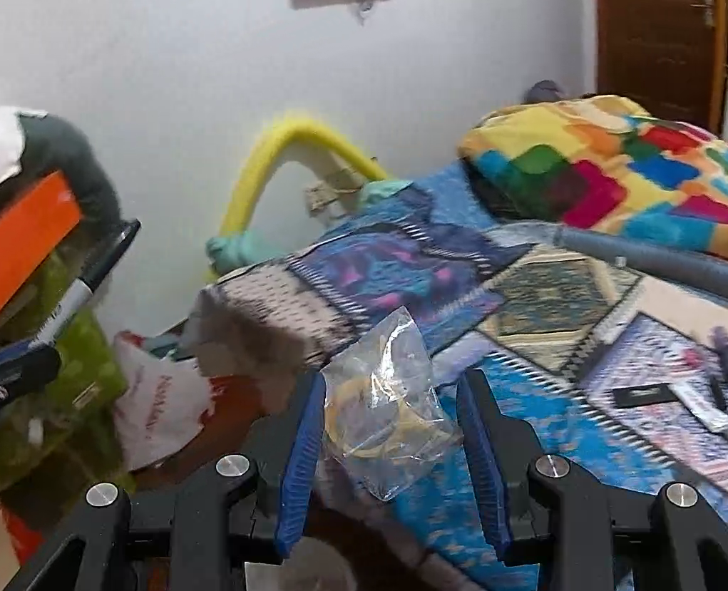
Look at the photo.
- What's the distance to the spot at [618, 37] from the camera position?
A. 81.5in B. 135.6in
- A
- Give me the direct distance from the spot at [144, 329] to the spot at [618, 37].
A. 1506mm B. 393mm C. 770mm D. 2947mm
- D
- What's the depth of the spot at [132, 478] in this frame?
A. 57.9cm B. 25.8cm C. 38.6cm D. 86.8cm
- D
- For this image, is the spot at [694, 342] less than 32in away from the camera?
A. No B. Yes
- B
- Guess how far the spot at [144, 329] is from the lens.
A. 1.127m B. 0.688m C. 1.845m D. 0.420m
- A
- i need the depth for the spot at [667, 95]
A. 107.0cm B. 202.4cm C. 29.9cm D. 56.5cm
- B
